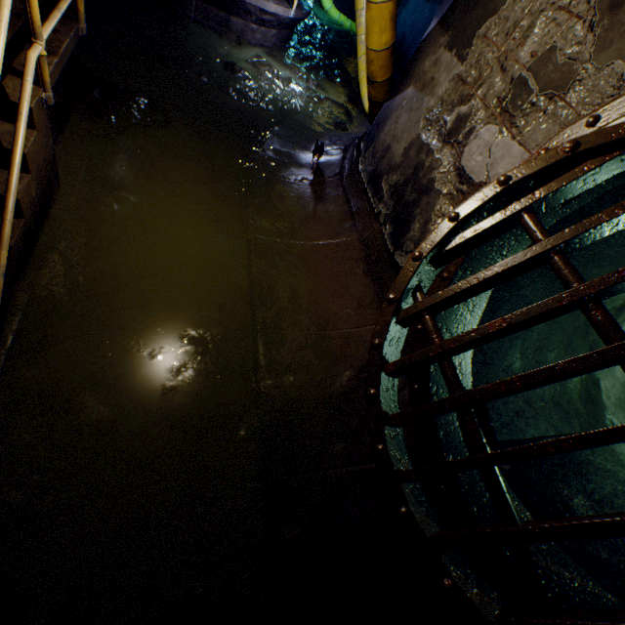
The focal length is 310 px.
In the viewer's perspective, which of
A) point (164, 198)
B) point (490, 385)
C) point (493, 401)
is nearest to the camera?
point (490, 385)

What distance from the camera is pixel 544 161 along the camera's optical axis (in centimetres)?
171

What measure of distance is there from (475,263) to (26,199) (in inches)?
127

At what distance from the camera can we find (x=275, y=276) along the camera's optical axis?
337 cm

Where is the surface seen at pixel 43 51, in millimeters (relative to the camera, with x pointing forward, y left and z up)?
(1977, 1702, 1652)

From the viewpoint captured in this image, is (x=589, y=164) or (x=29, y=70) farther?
(x=29, y=70)

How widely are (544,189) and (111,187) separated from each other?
3682 millimetres

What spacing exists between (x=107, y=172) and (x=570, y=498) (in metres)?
5.26

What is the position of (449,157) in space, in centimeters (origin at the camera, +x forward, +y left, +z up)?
(299, -131, 148)

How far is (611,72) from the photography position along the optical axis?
1.90 m

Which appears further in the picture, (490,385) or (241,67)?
(241,67)

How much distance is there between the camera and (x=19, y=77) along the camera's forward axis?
2.09 metres

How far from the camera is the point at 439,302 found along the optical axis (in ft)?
6.27

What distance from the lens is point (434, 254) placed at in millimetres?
2023

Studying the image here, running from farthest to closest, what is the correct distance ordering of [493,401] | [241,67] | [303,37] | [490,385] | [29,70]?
[303,37] → [241,67] → [493,401] → [29,70] → [490,385]

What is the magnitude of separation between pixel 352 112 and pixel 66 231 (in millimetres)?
6597

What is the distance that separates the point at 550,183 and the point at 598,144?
9.4 inches

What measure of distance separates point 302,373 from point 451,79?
3.20 meters

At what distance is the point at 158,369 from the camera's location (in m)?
2.46

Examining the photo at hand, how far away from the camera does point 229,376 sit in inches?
106

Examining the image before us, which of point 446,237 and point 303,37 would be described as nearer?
point 446,237

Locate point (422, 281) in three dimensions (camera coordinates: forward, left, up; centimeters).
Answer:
(211, -74, 21)

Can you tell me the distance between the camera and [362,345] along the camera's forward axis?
10.3ft
